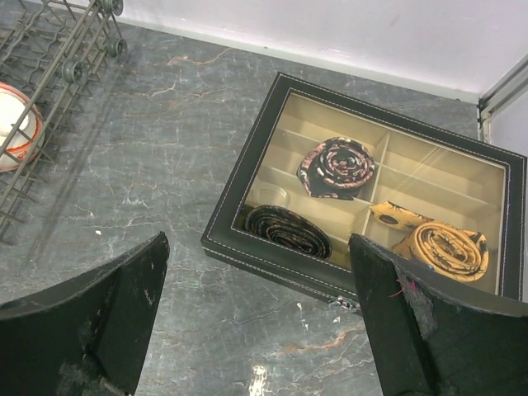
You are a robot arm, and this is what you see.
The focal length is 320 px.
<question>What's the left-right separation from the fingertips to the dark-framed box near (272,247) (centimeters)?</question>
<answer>1.3 cm to the right.</answer>
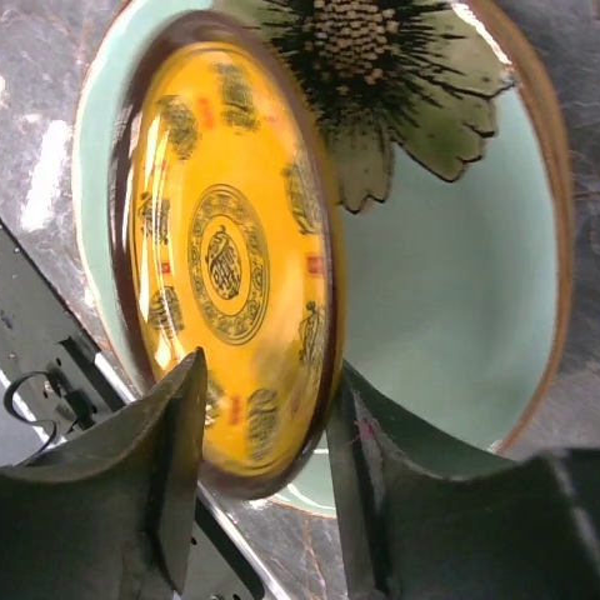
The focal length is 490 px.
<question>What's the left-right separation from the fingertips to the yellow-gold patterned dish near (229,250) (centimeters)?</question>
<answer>1.2 cm to the left.</answer>
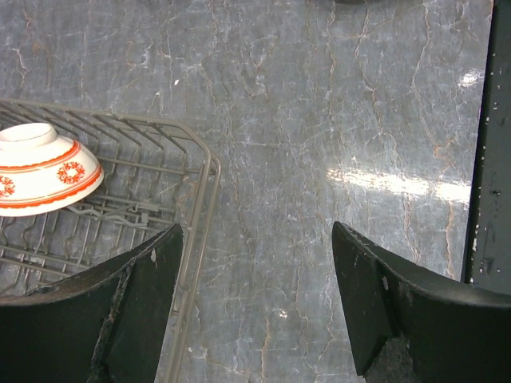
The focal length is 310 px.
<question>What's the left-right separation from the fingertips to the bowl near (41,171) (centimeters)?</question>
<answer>20.0 cm to the left.</answer>
